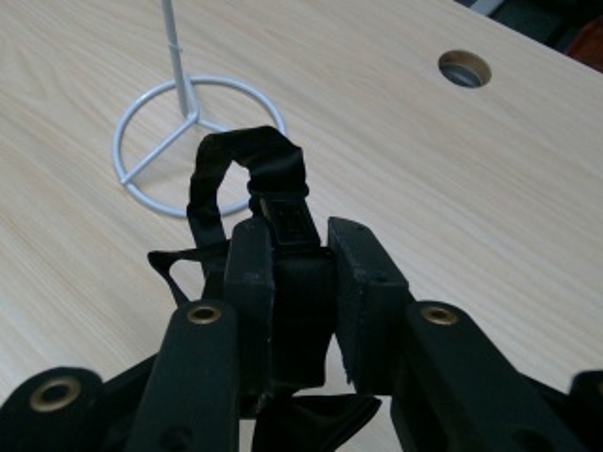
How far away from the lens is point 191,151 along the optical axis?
314mm

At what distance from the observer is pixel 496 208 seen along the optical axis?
328mm

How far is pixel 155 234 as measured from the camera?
278mm

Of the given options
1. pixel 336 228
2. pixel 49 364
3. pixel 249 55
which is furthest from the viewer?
pixel 249 55

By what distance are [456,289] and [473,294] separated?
12 millimetres

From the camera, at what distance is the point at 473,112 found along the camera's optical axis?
14.62 inches

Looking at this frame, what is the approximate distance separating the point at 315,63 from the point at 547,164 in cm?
21.3

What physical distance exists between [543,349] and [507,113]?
20.4cm

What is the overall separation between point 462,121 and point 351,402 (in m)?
0.326

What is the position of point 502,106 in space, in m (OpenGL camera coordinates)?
(0.176, 0.106, -0.379)

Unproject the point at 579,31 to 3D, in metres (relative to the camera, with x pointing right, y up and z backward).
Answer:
(0.585, 0.414, -0.921)

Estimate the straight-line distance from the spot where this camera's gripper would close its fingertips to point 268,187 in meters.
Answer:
0.021

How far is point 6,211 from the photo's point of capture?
0.888 ft

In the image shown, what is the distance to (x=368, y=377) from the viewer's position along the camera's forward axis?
83 mm

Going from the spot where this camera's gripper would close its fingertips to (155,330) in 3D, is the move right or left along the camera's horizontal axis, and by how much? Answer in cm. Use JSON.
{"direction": "left", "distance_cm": 9.0}

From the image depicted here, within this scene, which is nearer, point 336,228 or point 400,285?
point 400,285

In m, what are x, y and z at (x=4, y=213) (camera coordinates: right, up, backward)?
(-0.210, 0.009, -0.270)

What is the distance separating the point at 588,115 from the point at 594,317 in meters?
0.193

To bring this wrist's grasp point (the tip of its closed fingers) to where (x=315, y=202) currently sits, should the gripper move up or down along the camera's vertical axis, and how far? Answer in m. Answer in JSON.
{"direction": "up", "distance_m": 0.024}

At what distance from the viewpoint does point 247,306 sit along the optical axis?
76 mm

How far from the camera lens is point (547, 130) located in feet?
1.221

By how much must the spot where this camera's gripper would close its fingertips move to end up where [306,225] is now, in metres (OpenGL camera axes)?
(0.003, 0.007, 0.004)

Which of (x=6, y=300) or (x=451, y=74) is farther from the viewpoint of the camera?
(x=451, y=74)

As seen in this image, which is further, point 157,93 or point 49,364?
point 157,93

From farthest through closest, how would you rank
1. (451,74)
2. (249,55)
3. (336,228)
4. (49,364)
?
(451,74) > (249,55) > (49,364) > (336,228)

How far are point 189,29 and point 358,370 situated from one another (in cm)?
38.3

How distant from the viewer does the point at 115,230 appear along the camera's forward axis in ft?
0.904
